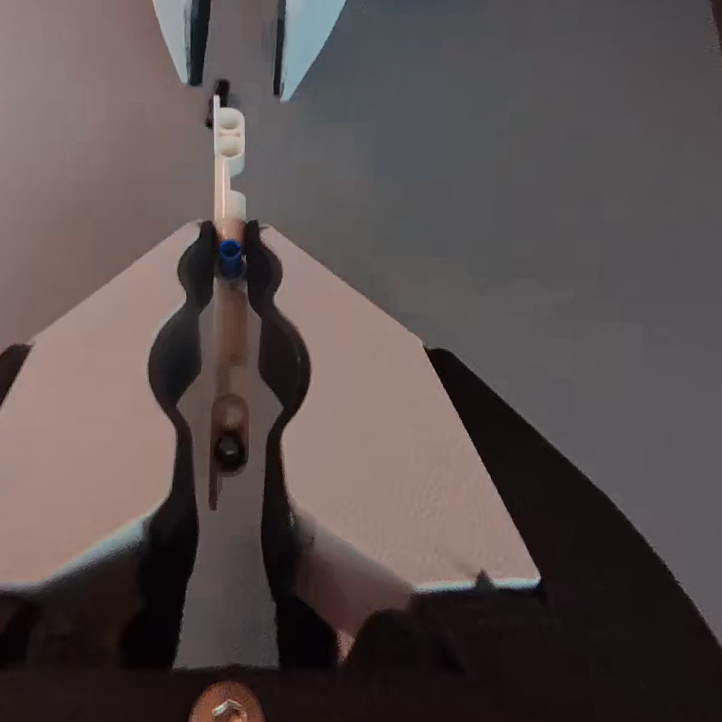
Query: Which lies at the greater depth: the blue pin near (x=231, y=260) or the spot at pixel (x=213, y=85)?
Result: the spot at pixel (x=213, y=85)
Query: Nearer to camera: the spot at pixel (x=173, y=106), or the spot at pixel (x=276, y=622)?
Result: the spot at pixel (x=276, y=622)
Query: The spot at pixel (x=59, y=448) is how far from the camera?
Result: 0.07 metres
Query: If I'm looking through this camera, how far away is the spot at pixel (x=115, y=551)?
Result: 0.07 metres
